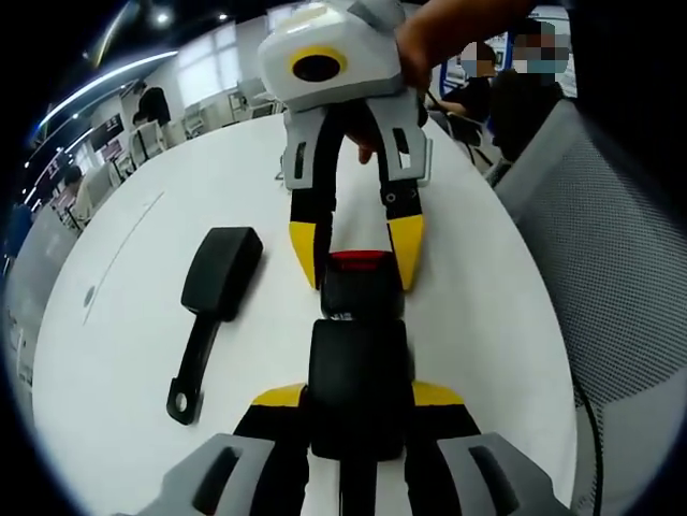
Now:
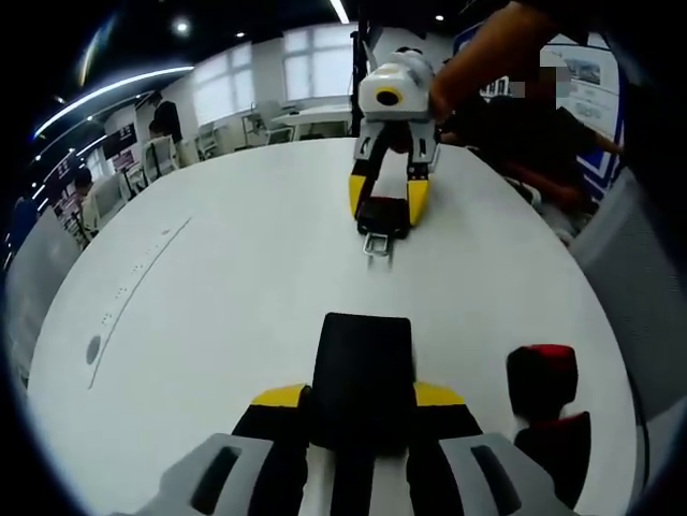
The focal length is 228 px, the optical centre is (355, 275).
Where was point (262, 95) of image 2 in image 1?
[247, 72]
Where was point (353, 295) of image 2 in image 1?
[249, 221]
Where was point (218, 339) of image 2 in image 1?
[166, 260]
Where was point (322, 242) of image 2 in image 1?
[244, 191]
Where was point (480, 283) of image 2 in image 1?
[354, 207]
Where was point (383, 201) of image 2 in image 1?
moved
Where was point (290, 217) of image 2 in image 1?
[230, 178]
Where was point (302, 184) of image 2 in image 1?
[249, 152]
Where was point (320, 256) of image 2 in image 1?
[239, 200]
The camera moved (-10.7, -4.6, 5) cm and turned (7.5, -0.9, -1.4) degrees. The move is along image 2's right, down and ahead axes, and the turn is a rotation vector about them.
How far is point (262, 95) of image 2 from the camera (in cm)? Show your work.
In image 1: (247, 72)
Lens distortion: too large to triangulate
Depth ≈ 274.4 cm
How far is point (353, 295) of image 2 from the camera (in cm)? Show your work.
In image 1: (249, 221)
Lens distortion: too large to triangulate
Depth ≈ 17.7 cm
